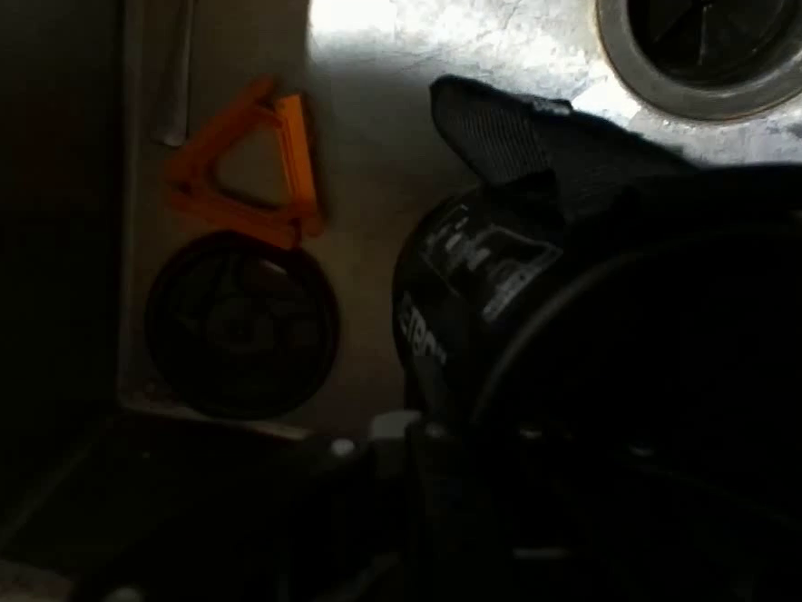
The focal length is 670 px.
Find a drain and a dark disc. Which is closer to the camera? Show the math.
Drain: at (710, 91), depth ≈ 30.8 cm
Dark disc: at (240, 330), depth ≈ 36.5 cm
Comparison: 30.8 < 36.5
Closer to the camera: drain
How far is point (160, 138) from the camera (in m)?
0.34
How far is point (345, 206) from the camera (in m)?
0.34
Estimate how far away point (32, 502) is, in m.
0.30
